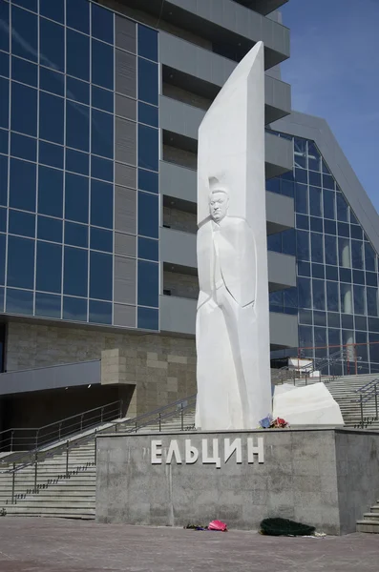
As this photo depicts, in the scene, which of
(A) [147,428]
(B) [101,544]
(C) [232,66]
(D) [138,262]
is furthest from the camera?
(C) [232,66]

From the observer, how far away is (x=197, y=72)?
4650 cm

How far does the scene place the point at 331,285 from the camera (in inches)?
2223

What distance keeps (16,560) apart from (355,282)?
4817 cm

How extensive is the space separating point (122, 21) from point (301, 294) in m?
22.0

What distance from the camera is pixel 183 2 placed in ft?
152

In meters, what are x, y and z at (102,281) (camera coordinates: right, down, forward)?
(-4.30, -0.21, 39.38)

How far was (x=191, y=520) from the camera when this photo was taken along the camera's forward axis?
17609mm

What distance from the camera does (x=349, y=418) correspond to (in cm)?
2456

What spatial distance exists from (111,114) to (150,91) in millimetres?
3426

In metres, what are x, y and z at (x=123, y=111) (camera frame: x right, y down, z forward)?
(-3.50, -9.31, 42.28)

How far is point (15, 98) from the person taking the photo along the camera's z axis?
3794 cm

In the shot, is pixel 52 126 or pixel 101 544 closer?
pixel 101 544

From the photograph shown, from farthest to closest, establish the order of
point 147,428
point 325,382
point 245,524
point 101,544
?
point 325,382 → point 147,428 → point 245,524 → point 101,544

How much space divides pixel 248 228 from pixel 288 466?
626 centimetres

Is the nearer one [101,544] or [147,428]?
[101,544]

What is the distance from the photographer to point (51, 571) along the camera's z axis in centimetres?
1075

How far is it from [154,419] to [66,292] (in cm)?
1119

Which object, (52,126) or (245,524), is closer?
(245,524)

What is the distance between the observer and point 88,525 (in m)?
18.1

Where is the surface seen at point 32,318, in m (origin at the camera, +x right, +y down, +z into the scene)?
(-7.27, 1.53, 36.94)

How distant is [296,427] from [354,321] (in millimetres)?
39758

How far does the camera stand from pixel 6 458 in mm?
30719
